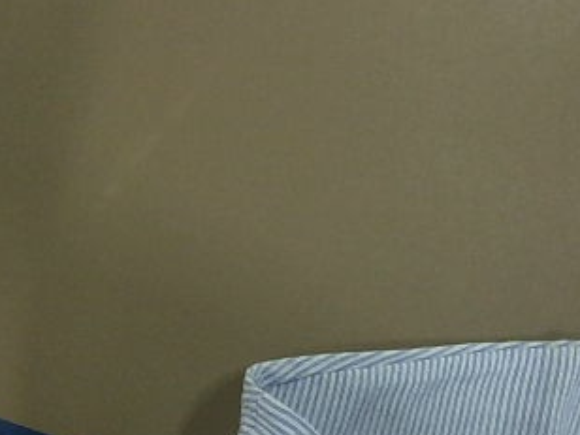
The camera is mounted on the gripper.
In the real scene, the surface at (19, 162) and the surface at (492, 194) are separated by 157 mm, point to point.
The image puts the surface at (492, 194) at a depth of 304 mm.
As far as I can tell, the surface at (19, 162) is 262 mm from the camera.
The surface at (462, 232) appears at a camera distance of 299 mm.
